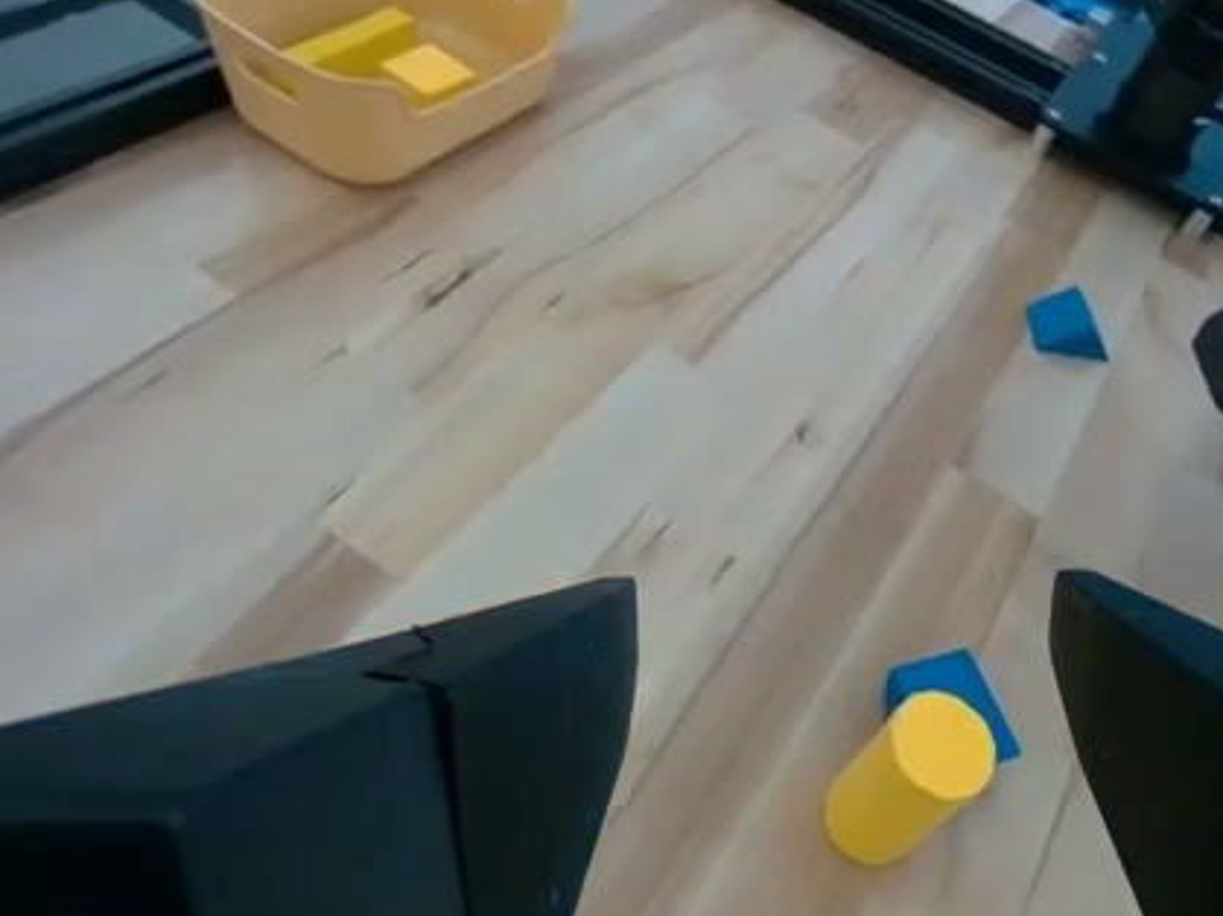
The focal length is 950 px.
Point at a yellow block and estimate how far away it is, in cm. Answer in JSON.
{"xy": [917, 774], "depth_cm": 24.6}
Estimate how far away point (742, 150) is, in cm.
50.7
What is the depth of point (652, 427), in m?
0.373
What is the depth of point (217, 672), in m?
0.274
